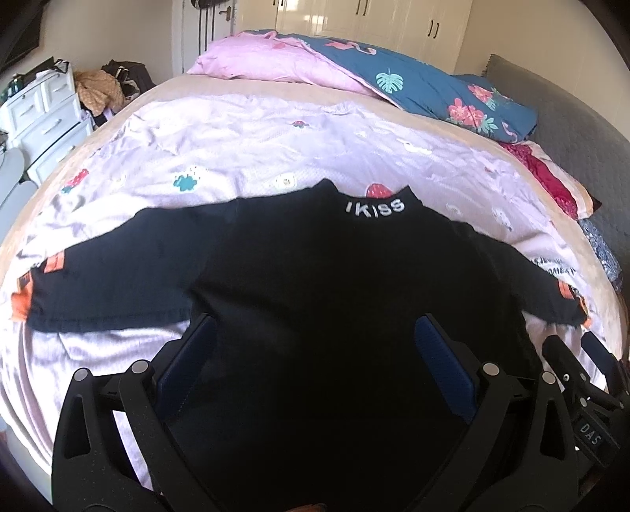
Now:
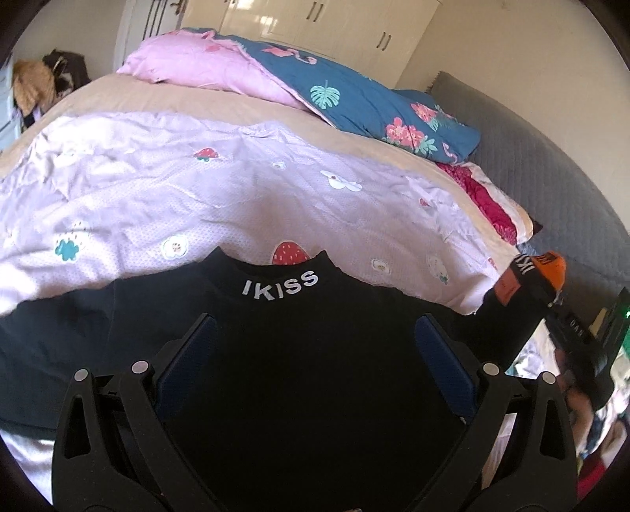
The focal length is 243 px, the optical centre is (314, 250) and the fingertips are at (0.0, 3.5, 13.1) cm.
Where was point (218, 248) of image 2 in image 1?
[324, 179]
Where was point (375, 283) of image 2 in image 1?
[451, 218]
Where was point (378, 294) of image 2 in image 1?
[454, 226]
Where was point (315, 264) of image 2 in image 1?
[401, 195]
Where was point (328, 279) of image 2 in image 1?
[413, 208]
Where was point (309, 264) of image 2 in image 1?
[396, 195]
